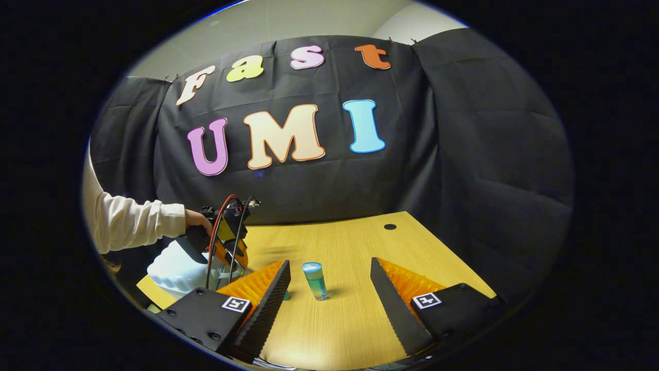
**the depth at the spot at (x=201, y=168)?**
Roughly 663 mm

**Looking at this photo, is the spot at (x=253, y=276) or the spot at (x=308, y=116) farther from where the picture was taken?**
The spot at (x=308, y=116)

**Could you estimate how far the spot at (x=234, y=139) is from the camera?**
Roughly 665 mm

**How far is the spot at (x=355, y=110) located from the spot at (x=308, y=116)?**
Roughly 223 mm

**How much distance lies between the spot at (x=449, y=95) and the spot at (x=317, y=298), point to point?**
Roughly 1083 mm

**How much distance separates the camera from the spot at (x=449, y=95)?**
Roughly 537 mm

